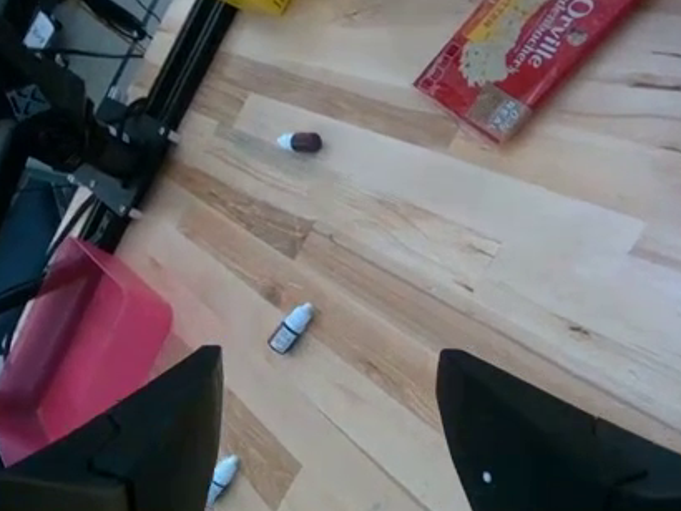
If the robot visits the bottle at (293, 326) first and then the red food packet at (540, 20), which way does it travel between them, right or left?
right
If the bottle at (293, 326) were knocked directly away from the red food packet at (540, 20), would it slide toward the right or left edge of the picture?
left
